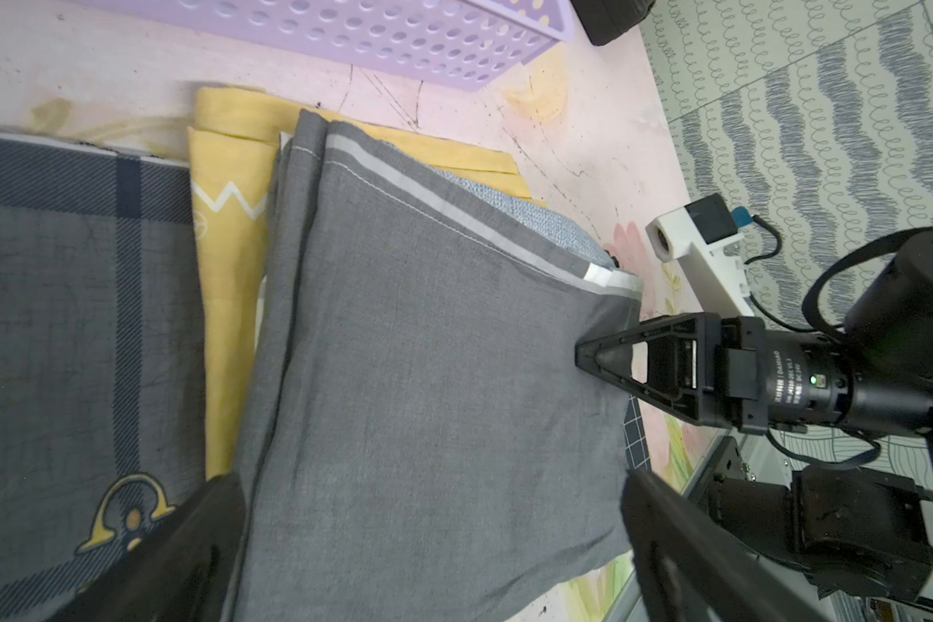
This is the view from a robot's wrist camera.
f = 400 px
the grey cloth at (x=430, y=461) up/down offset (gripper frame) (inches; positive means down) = 3
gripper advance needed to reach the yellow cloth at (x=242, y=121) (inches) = 5
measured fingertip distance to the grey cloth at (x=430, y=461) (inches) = 4
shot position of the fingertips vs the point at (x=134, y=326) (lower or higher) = lower
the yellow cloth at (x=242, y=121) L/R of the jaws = left
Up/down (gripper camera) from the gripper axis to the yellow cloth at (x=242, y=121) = up
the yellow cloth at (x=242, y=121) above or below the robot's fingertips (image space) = above
